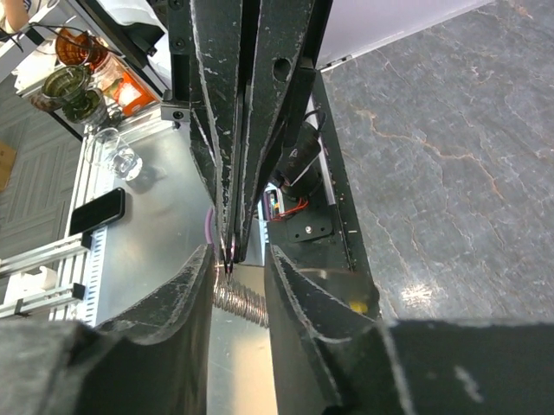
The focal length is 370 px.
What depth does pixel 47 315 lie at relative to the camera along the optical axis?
710mm

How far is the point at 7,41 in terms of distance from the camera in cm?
58.6

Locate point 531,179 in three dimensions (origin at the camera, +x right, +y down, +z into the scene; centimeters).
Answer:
(32.5, -3.6, 50.7)

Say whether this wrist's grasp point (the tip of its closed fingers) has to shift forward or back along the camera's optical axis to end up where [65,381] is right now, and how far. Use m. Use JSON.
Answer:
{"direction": "back", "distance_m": 0.117}

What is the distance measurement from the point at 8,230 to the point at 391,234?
255.9cm

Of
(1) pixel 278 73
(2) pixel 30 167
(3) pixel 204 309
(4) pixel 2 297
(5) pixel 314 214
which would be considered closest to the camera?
(3) pixel 204 309

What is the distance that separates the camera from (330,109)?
0.68 metres

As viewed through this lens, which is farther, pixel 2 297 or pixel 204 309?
pixel 2 297

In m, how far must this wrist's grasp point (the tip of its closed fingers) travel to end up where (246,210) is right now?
0.02

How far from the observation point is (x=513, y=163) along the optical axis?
52.3 centimetres

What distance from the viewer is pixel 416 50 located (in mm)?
667

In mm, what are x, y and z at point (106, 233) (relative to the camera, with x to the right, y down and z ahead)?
(-353, 53, 744)

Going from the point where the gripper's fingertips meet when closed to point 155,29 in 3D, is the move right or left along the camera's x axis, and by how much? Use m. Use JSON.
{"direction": "left", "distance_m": 0.143}

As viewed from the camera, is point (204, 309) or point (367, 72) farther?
point (367, 72)

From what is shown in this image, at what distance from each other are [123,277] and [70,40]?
1.987 ft

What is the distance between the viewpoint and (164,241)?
26.65 inches

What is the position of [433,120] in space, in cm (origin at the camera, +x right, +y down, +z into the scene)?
(23.8, -13.4, 59.5)

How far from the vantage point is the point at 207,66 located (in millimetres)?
147

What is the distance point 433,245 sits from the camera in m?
0.51

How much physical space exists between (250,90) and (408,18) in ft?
2.26

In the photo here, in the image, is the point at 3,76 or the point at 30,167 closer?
the point at 3,76

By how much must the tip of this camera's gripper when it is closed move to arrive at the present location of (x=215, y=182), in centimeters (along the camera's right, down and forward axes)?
(-1.6, -3.0, 3.8)

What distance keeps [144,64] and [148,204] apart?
31.1cm

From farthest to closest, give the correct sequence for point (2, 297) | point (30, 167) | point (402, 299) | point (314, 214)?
1. point (30, 167)
2. point (2, 297)
3. point (314, 214)
4. point (402, 299)

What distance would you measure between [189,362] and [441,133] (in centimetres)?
58.5

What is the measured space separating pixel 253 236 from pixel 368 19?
472mm

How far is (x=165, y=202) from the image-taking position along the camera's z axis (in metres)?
0.72
